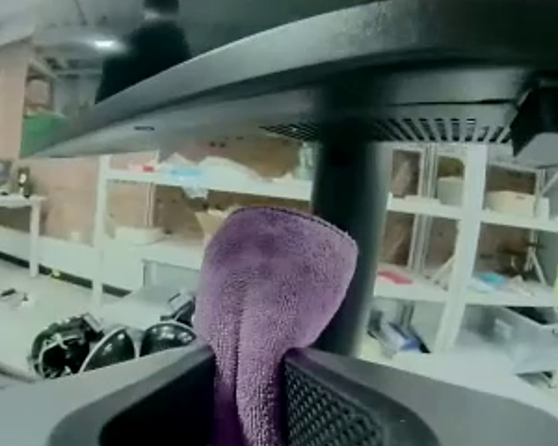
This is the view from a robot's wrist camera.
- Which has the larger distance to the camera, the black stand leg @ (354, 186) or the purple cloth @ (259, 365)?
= black stand leg
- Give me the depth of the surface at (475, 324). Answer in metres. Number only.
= 1.72
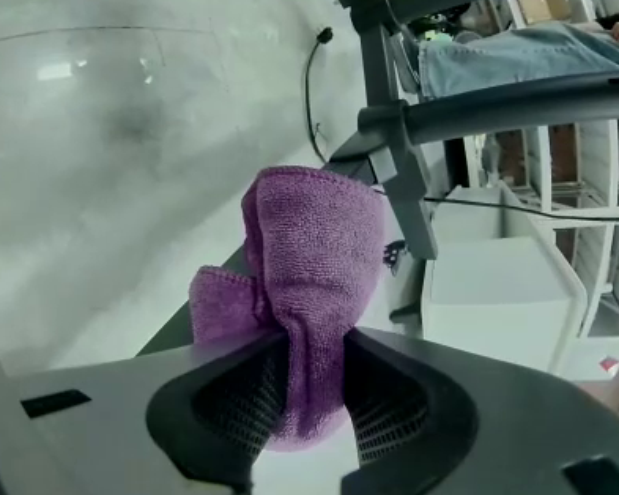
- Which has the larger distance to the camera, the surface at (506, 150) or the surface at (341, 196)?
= surface at (506, 150)
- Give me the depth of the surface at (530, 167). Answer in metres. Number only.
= 1.32
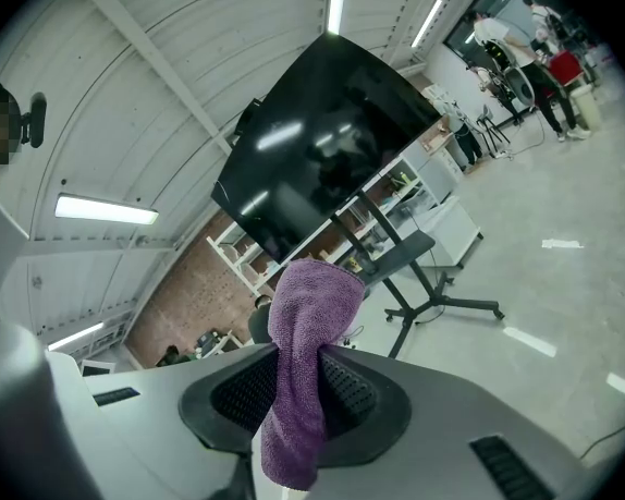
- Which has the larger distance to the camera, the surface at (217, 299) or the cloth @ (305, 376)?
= surface at (217, 299)
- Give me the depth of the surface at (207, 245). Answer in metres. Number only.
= 2.70
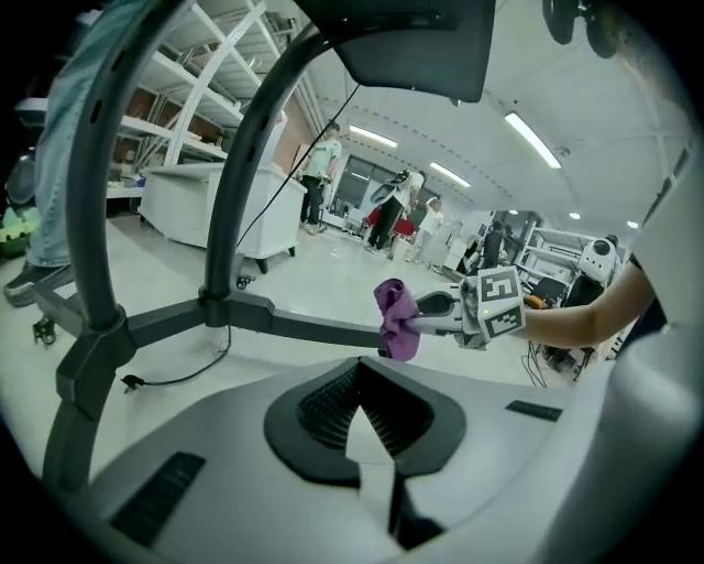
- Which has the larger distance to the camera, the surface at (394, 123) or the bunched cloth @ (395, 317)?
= surface at (394, 123)
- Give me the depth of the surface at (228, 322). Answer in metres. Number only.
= 0.27
